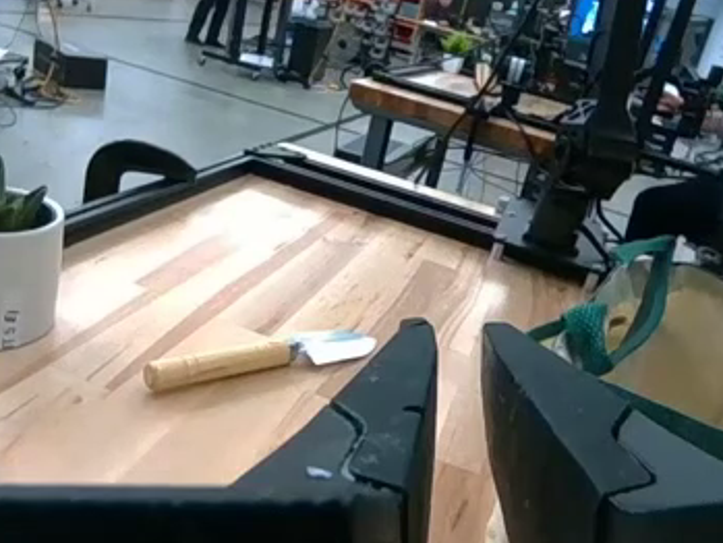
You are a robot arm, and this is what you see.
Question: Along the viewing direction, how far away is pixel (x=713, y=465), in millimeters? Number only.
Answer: 62

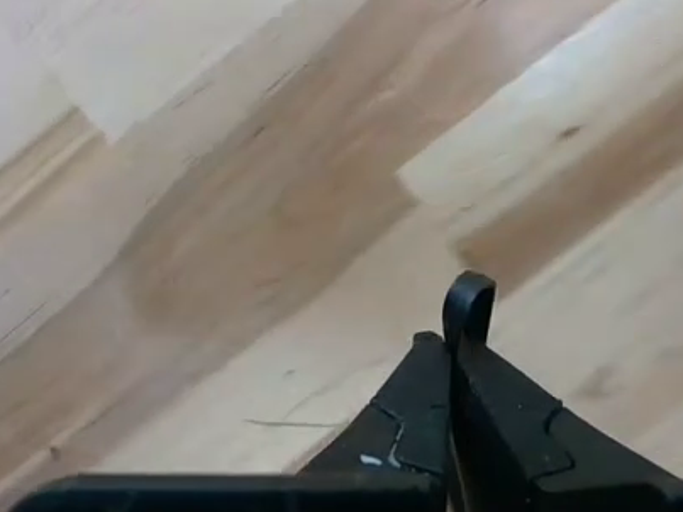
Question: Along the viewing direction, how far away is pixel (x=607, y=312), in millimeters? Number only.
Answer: 151

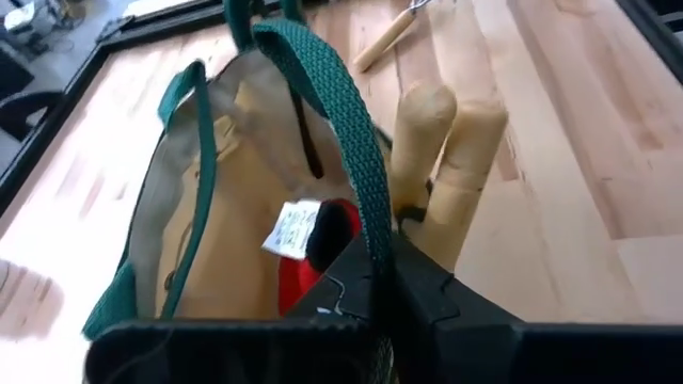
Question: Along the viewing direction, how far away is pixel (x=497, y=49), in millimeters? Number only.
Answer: 382

